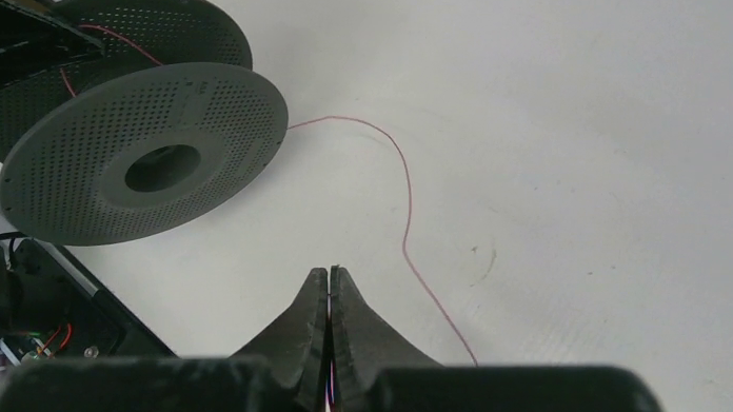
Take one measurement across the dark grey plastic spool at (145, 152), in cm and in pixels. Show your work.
True span ~ 18.5 cm
Edge pixels: (0, 201), (285, 106)
Span in pixels = sqrt((285 - 0)**2 + (201 - 106)**2) = 300 px
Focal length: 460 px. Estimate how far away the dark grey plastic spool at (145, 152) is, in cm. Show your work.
Depth = focal length * true span / span in pixels = 460 * 18.5 / 300 = 28.4 cm
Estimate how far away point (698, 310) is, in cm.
31.5
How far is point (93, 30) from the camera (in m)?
0.272
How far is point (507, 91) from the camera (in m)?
0.402
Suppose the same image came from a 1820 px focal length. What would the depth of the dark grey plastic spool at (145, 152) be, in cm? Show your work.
Depth = focal length * true span / span in pixels = 1820 * 18.5 / 300 = 112.2 cm
